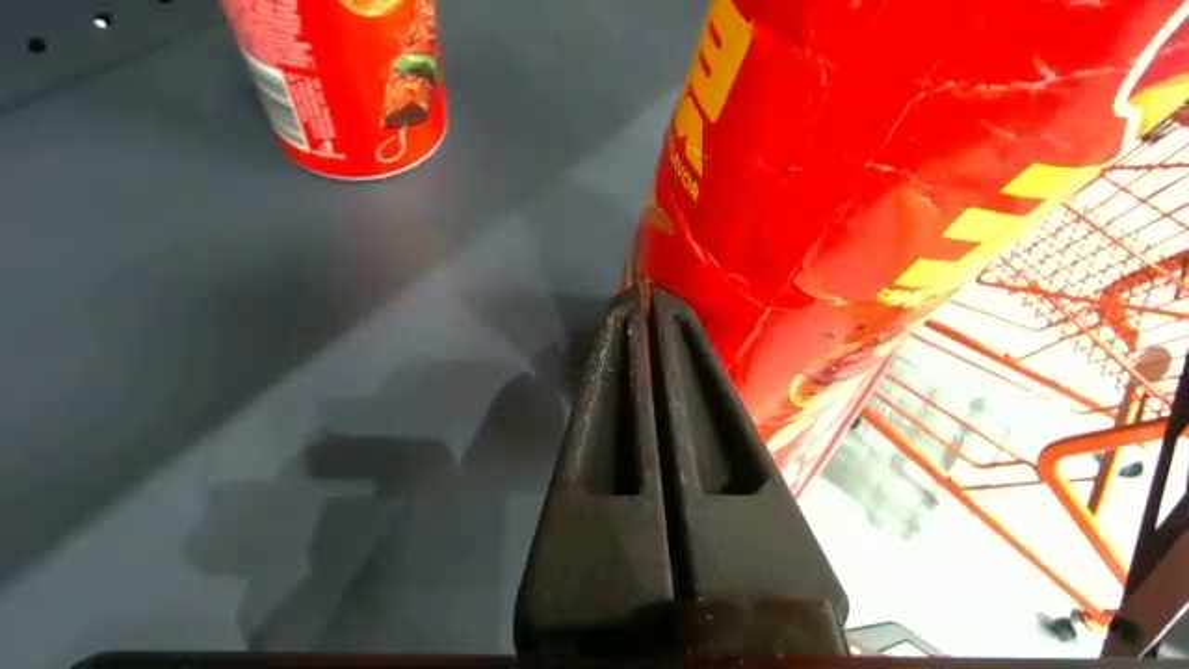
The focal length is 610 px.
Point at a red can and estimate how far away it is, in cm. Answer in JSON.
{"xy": [340, 54], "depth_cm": 18.4}
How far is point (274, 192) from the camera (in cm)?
22.1
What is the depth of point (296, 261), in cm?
20.7
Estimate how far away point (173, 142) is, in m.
0.225
